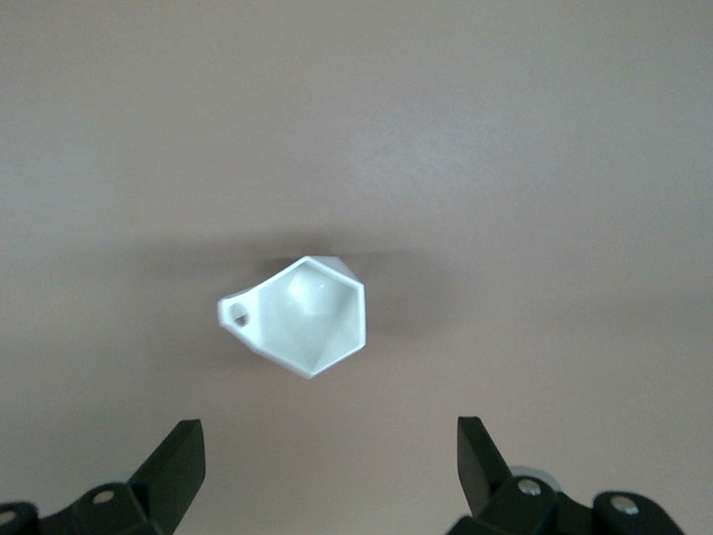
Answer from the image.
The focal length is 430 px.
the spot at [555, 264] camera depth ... 39.7 cm
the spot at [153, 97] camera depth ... 37.4 cm
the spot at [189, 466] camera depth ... 13.8 cm
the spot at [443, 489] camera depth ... 43.9 cm
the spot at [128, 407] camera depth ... 42.6 cm
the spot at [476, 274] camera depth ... 40.1 cm
